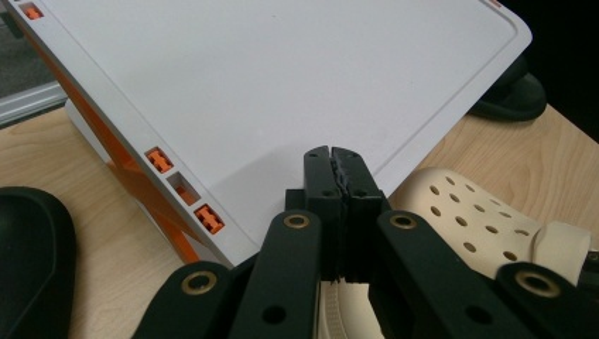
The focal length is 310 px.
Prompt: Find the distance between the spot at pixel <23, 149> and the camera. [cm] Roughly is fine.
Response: Around 26 centimetres.

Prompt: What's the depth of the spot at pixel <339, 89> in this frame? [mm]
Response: Around 131 millimetres.

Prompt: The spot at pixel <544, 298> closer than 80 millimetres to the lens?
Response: Yes.

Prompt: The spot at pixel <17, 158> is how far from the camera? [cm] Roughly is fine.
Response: Around 26 centimetres.

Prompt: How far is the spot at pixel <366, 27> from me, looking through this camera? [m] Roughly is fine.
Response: Around 0.16 metres.

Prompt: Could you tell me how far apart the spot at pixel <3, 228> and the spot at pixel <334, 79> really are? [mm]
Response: Around 244 millimetres.

